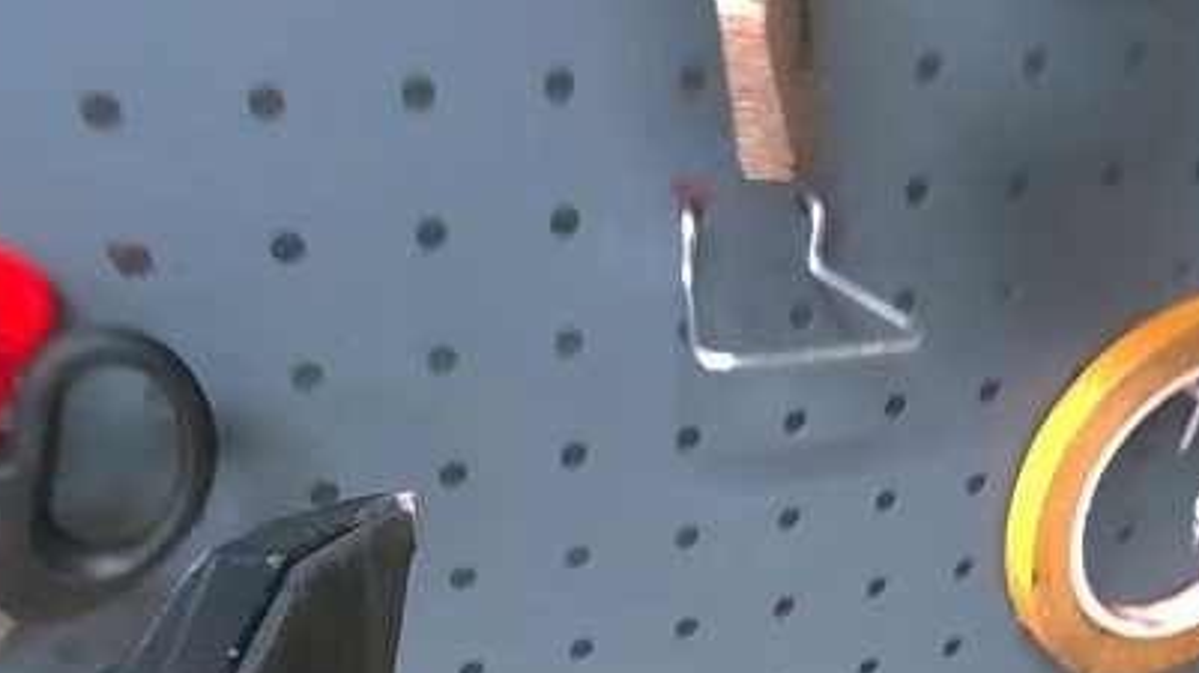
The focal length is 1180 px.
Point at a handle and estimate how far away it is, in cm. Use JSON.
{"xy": [49, 572], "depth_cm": 19.1}
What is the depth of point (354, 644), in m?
0.09
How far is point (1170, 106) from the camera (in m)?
0.25
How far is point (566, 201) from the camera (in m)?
0.21
